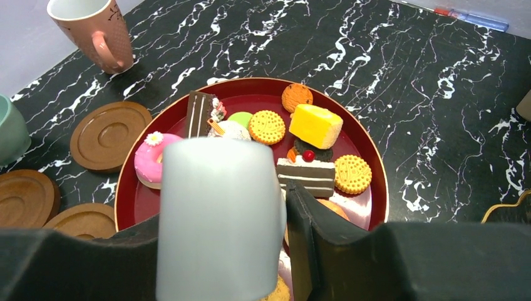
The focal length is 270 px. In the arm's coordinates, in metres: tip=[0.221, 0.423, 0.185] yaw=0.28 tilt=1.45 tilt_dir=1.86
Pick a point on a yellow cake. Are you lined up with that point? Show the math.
Yellow cake: at (316, 123)
Spot straight below the gripper: (266, 254)
Offset right in the image ≈ 0.061 m
Offset up in the image ≈ 0.128 m
Image right, in the arm's axes = (cos(yaw), sin(yaw)) = (cos(0.28), sin(0.28)) = (0.961, 0.276)
Image up, in the arm's axes = (-sin(yaw), cos(yaw)) = (-0.276, 0.961)
Move = offset right × image right + offset up × image up = 0.061 × (0.961, 0.276) + 0.128 × (-0.276, 0.961) = (0.023, 0.140) m
New position = tip + move = (0.221, 0.423) + (0.023, 0.140) = (0.244, 0.563) m
Length of the move = √(0.023² + 0.140²) = 0.142 m
Lined up (within 0.02 m)? 0.142 ≥ 0.02, so no
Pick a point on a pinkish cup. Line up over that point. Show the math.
Pinkish cup: at (95, 31)
Spot straight below the gripper: (266, 254)
Offset right in the image ≈ -0.218 m
Offset up in the image ≈ 0.260 m
Image right, in the arm's axes = (cos(yaw), sin(yaw)) = (cos(0.28), sin(0.28)) = (0.961, 0.276)
Image up, in the arm's axes = (-sin(yaw), cos(yaw)) = (-0.276, 0.961)
Move = offset right × image right + offset up × image up = -0.218 × (0.961, 0.276) + 0.260 × (-0.276, 0.961) = (-0.281, 0.190) m
New position = tip + move = (0.221, 0.423) + (-0.281, 0.190) = (-0.060, 0.613) m
Length of the move = √((-0.281)² + 0.190²) = 0.339 m
Lined up to begin with (within 0.02 m)? 0.339 ≥ 0.02, so no
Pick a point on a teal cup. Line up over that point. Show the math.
Teal cup: at (11, 131)
Spot straight below the gripper: (266, 254)
Offset right in the image ≈ -0.301 m
Offset up in the image ≈ 0.133 m
Image right, in the arm's axes = (cos(yaw), sin(yaw)) = (cos(0.28), sin(0.28)) = (0.961, 0.276)
Image up, in the arm's axes = (-sin(yaw), cos(yaw)) = (-0.276, 0.961)
Move = offset right × image right + offset up × image up = -0.301 × (0.961, 0.276) + 0.133 × (-0.276, 0.961) = (-0.326, 0.045) m
New position = tip + move = (0.221, 0.423) + (-0.326, 0.045) = (-0.105, 0.468) m
Length of the move = √((-0.326)² + 0.045²) = 0.329 m
Lined up to begin with (within 0.02 m)? 0.329 ≥ 0.02, so no
